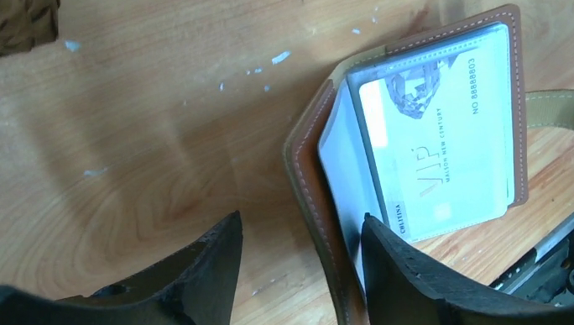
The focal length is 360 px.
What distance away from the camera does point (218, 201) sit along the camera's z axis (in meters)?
0.147

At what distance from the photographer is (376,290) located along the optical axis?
0.109 m

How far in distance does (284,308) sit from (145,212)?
8.4 cm

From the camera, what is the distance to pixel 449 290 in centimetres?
7.4

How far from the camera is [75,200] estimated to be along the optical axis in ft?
0.406

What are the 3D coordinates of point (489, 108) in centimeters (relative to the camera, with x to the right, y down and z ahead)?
(9.0, -2.4, 15.7)

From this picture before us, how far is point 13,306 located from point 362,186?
137mm

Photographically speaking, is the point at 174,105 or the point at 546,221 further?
the point at 546,221

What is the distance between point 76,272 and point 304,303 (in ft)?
0.340

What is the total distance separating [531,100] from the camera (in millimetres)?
178

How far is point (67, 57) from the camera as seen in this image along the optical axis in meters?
0.114

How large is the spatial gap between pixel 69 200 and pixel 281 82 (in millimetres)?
87

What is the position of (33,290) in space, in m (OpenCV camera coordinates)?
(-0.086, 0.043, 0.124)

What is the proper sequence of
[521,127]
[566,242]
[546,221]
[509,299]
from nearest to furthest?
[509,299], [521,127], [546,221], [566,242]

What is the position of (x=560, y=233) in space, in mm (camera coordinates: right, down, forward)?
(245, 64, 306)

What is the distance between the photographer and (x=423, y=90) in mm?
152

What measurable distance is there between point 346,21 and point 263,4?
0.038m

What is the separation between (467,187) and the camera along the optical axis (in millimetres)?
173

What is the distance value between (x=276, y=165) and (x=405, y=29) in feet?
0.293

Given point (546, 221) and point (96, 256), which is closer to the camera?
point (96, 256)

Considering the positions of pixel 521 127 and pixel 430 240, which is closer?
pixel 521 127

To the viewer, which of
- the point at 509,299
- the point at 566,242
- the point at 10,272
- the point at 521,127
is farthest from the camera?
the point at 566,242

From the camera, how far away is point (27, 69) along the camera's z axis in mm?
110
